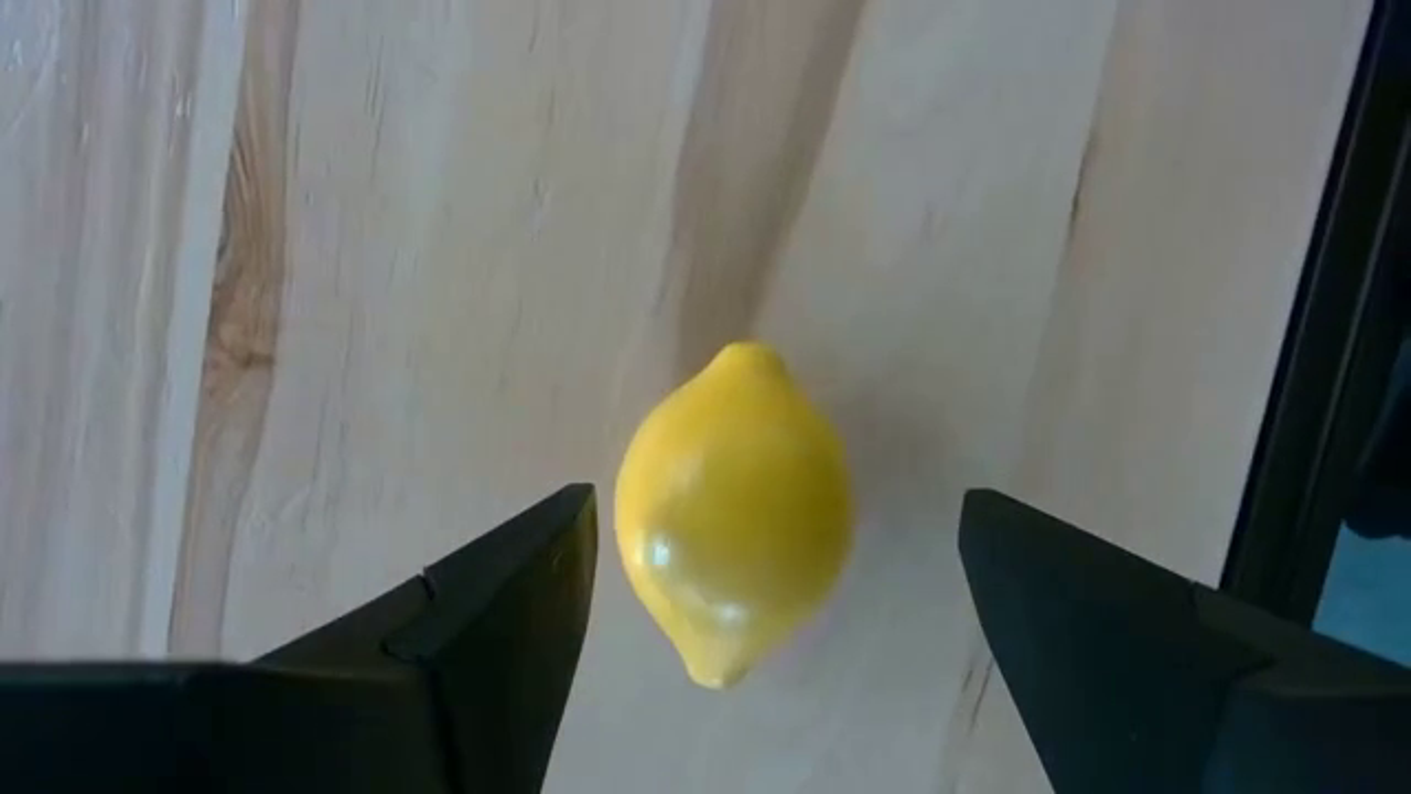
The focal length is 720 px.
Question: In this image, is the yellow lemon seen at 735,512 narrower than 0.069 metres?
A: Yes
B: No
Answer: A

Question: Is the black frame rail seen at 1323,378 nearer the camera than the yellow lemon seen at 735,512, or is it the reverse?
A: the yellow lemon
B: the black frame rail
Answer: A

